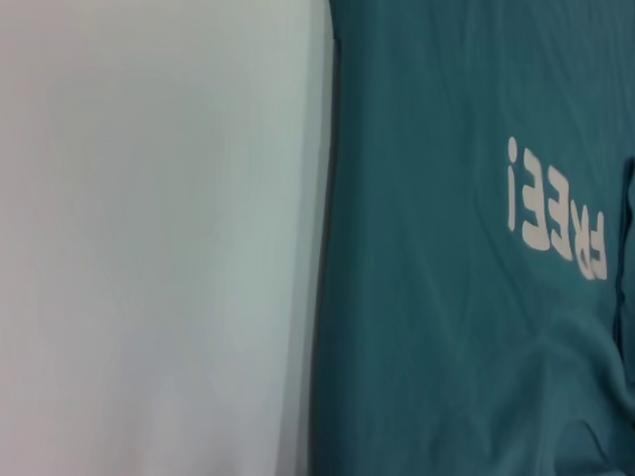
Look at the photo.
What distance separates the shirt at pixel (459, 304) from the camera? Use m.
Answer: About 0.282 m
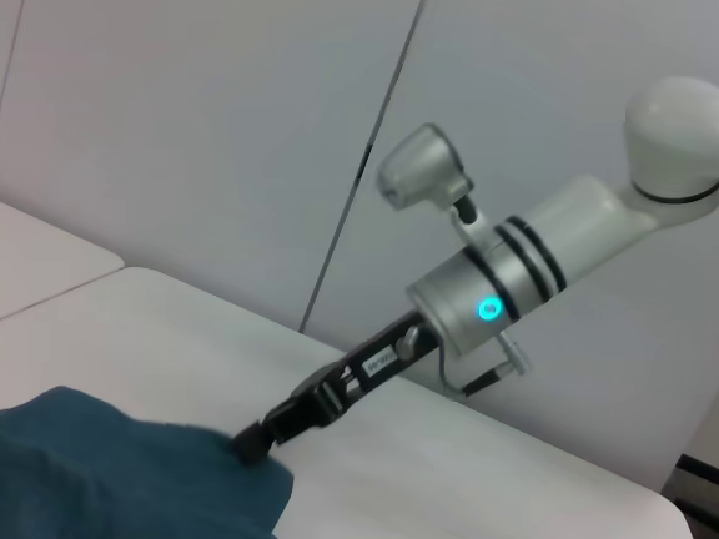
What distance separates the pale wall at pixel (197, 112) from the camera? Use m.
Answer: About 0.757 m
